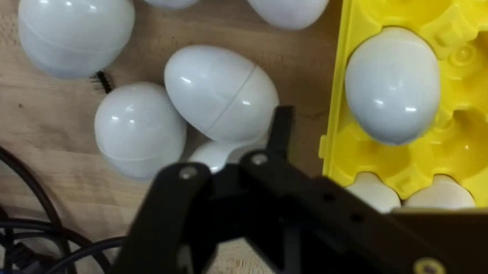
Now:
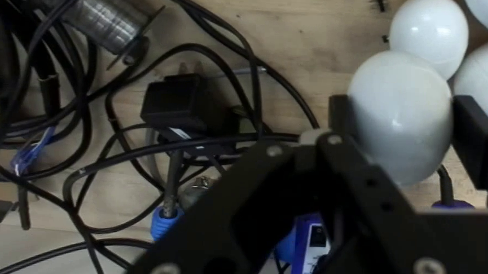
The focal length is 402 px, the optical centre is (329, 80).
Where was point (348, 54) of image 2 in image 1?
[81, 133]
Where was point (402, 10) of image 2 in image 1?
[107, 97]
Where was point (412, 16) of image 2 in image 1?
[112, 106]
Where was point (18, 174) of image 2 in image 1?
out of view
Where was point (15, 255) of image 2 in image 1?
out of view
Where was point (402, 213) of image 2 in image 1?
on the gripper
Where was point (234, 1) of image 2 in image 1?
out of view
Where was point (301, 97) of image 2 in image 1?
[32, 177]
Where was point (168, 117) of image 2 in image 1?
out of view
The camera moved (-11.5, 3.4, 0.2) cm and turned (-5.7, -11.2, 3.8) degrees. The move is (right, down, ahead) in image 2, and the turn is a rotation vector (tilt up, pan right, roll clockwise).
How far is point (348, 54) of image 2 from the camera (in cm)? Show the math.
In image 1: (81, 133)
Lens distortion: small
Without the rotation = (81, 133) rotated by (5.7, 11.2, -3.8) degrees = (183, 102)
Shift in x = 183 - 348 = -165 px
Pixels from centre = 183 - 329 = -146 px
Depth = (focal length × move right - pixels from centre × move ahead) / shift = (402 × (-11.5) - (-146) × 0.2) / (-165) = (-4623 - (-29.2)) / (-165) = -4593.8 / (-165) = 27.8 cm
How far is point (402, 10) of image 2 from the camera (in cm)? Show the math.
In image 1: (107, 97)
Lens distortion: small
Without the rotation = (107, 97) rotated by (5.7, 11.2, -3.8) degrees = (201, 68)
Shift in x = 201 - 402 = -201 px
Pixels from centre = 201 - 329 = -128 px
Depth = (focal length × move right - pixels from centre × move ahead) / shift = (402 × (-11.5) - (-128) × 0.2) / (-201) = (-4623 - (-25.6)) / (-201) = -4597.4 / (-201) = 22.9 cm
